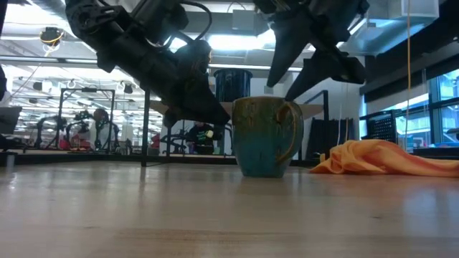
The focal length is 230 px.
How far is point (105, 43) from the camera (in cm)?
36.7
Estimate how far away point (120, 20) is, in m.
0.351
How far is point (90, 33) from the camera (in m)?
0.350
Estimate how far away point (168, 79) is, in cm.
34.8
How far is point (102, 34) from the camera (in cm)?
35.0
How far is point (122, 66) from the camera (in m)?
0.358
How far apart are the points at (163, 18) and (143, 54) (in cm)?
6.3
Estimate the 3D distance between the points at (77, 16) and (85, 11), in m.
0.014
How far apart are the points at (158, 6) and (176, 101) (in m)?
0.144
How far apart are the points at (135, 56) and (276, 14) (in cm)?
21.2
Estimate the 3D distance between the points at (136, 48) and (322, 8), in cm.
25.8
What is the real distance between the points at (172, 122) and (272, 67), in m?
0.206
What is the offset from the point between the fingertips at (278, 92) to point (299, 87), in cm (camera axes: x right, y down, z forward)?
2.7, -0.7, -0.1
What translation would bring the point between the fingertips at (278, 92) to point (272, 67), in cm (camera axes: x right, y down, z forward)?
-1.0, -3.1, -0.9
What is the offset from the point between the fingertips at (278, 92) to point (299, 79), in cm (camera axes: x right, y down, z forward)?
2.9, -1.9, 0.9
